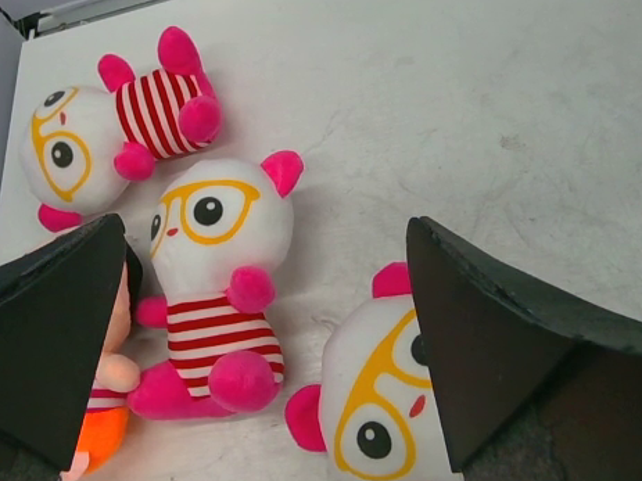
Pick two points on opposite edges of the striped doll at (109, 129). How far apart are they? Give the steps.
Actual size ≈ 17.6 cm
Edge pixels: (29, 180), (203, 71)
Apparent size = sqrt((203 - 29)^2 + (180 - 71)^2) = 205 px
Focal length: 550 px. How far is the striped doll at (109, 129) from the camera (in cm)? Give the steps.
Distance from the camera = focal length * actual size / apparent size = 550 * 17.6 / 205 = 47.2 cm
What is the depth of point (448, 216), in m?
0.420
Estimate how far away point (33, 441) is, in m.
0.096
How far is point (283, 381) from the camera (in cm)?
39.7
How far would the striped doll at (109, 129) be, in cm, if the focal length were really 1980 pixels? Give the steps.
Distance from the camera = focal length * actual size / apparent size = 1980 * 17.6 / 205 = 170.0 cm
